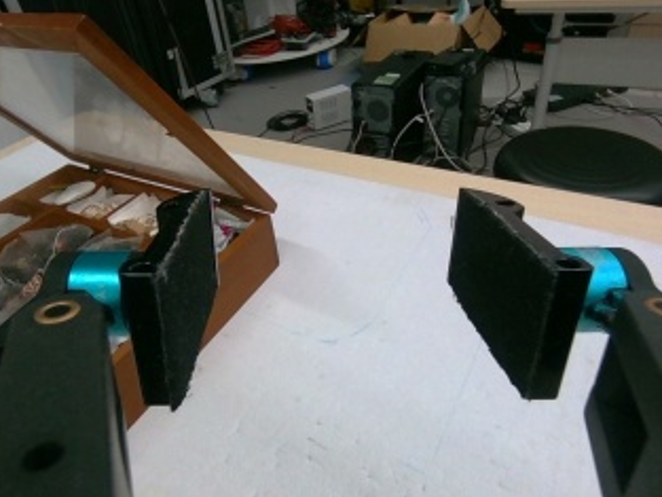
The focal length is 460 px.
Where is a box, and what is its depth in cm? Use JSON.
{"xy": [415, 28], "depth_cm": 235.2}
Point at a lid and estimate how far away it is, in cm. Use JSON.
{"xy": [39, 64], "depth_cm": 25.3}
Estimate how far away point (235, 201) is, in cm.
36.8
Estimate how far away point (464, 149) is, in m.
1.823
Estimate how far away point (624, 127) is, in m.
1.891
